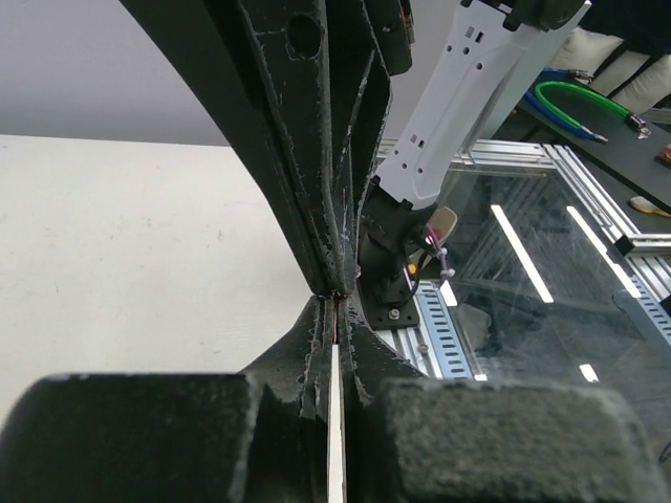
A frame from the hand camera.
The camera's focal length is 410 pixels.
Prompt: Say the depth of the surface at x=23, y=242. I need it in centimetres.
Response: Roughly 49.3 centimetres.

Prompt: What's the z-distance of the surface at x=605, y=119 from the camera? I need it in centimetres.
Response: Roughly 106.7 centimetres.

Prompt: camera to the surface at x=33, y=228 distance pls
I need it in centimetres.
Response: Roughly 50.9 centimetres.

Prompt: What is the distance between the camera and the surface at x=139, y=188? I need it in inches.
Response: Roughly 23.2 inches.

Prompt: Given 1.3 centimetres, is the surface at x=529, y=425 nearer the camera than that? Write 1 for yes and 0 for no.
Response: 0

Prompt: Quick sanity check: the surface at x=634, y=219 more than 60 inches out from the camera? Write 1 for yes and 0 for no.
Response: 0

